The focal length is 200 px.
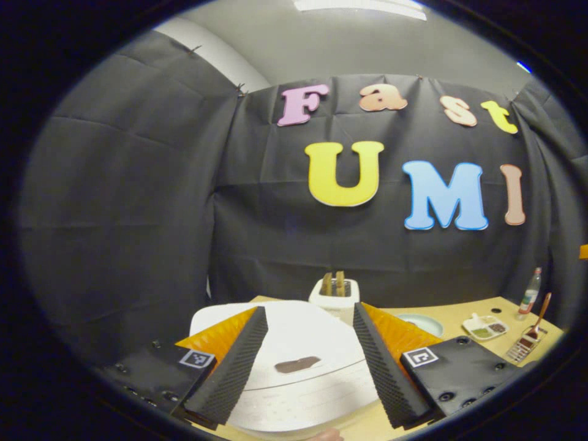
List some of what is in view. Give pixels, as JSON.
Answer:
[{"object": "rice cooker", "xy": [294, 361]}]

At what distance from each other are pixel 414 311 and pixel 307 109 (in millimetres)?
1249

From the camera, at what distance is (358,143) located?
2.593 ft

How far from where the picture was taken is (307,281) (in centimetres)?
83.4

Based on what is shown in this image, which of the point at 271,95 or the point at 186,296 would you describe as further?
the point at 271,95

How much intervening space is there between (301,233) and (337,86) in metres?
0.98

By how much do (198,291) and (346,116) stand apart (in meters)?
1.26

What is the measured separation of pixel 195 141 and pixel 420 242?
1.18 meters

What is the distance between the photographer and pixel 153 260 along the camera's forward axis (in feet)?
2.23

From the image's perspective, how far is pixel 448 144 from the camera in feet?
2.05

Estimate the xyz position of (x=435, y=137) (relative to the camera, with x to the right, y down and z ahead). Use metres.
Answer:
(0.640, -0.446, 0.652)

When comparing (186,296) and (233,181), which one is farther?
(233,181)

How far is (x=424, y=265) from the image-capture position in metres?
0.66

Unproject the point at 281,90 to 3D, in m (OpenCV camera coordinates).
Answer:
(-0.100, -0.950, 0.997)

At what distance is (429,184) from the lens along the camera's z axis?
0.66 m

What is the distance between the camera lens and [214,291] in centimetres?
100.9

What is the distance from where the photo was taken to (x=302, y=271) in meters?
0.84

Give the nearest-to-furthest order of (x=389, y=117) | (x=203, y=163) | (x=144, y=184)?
1. (x=144, y=184)
2. (x=389, y=117)
3. (x=203, y=163)
